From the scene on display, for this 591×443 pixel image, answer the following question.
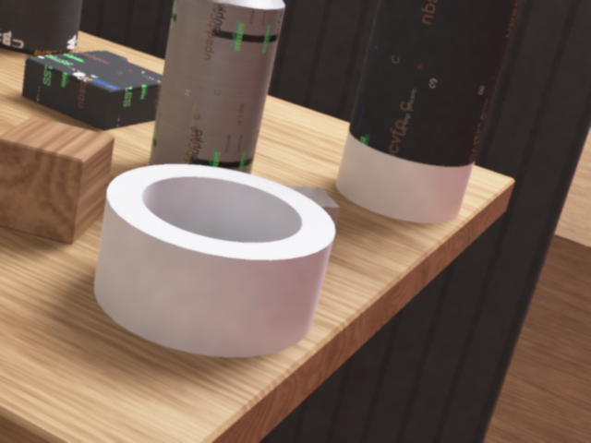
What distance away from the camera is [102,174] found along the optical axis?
1.634 feet

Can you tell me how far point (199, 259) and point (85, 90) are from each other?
0.301 metres

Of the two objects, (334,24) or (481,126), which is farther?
(334,24)

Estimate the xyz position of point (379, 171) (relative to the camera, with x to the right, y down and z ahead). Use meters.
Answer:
(0.054, -0.032, 0.605)

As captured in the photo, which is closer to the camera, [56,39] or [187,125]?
[187,125]

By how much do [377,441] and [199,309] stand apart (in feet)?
2.765

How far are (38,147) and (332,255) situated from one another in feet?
0.570

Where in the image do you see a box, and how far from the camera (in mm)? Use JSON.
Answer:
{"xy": [93, 88], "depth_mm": 645}

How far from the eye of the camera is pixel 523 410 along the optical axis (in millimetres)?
2238

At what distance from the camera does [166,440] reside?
1.133ft

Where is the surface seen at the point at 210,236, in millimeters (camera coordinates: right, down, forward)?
(-44, 8, 484)

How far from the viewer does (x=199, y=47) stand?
0.546 m

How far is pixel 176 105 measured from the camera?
564 mm

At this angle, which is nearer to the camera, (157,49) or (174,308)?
(174,308)

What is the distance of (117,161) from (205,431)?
0.930 feet

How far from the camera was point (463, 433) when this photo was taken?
1.133 meters

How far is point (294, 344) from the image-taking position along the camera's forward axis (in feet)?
1.410

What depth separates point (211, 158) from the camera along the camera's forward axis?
57.0 cm
